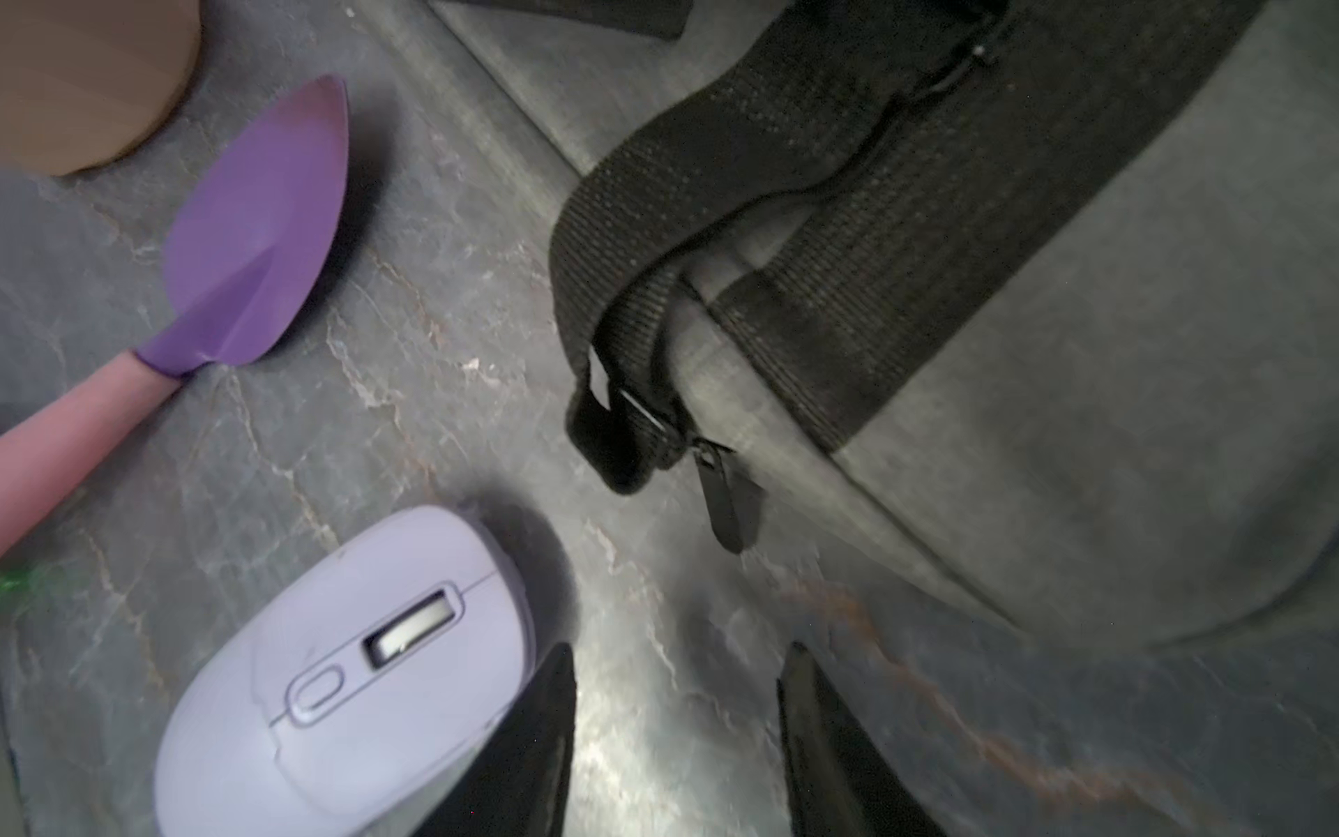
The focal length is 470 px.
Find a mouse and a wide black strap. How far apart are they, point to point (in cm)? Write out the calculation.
Mouse: at (374, 672), depth ≈ 10.7 cm
Wide black strap: at (764, 134), depth ≈ 9.3 cm
Gap across the image ≈ 13.7 cm
Depth gap = 10.7 - 9.3 = 1.4 cm
Total distance = √(gap across the image² + depth gap²) = √(13.7² + 1.4²) = 13.8 cm
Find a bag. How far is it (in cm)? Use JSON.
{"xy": [1025, 440], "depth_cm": 8.5}
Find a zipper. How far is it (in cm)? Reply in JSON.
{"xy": [708, 455], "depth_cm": 10.1}
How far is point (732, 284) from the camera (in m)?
0.089
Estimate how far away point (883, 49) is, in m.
0.092
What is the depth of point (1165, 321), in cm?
8.5
